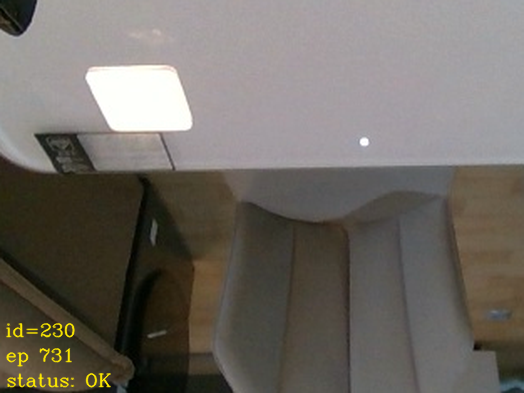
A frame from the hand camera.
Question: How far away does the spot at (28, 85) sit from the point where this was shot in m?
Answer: 0.693 metres

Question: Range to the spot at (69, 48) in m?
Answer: 0.642 metres

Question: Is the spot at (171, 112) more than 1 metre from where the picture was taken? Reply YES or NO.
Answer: NO

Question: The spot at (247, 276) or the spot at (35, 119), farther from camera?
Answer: the spot at (247, 276)

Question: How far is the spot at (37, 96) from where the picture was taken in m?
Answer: 0.705 metres

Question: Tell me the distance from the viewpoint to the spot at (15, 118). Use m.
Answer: 0.739 metres

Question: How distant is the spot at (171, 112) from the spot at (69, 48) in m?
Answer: 0.118 metres

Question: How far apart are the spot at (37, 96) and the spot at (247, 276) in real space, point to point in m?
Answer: 0.605 metres

